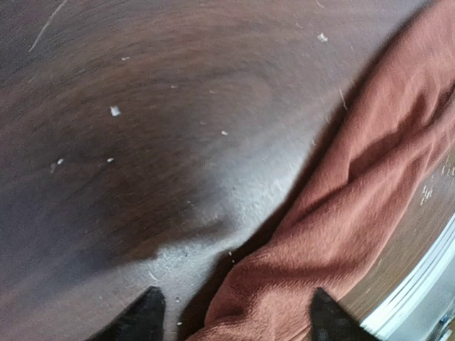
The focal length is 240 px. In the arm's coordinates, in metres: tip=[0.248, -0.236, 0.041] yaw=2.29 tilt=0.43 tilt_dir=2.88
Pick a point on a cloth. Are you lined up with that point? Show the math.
Cloth: pixel (395, 134)
Where the gripper would land: (213, 262)
Error right in the image ≈ 0.140 m
Error up in the image ≈ 0.073 m
Image right, in the arm's axes = (cos(yaw), sin(yaw)) = (cos(2.29), sin(2.29)) = (-0.659, 0.752)
Image up, in the arm's axes = (-sin(yaw), cos(yaw)) = (-0.752, -0.659)
Move = error right · image right + error up · image up = 0.140 · (-0.659, 0.752) + 0.073 · (-0.752, -0.659) = (-0.147, 0.057) m
Goal = tip + move = (0.248, -0.236) + (-0.147, 0.057) = (0.101, -0.179) m
Length of the move = √((-0.147)² + 0.057²) = 0.158 m
Lined up (within 0.02 m)? 0.158 ≥ 0.02, so no
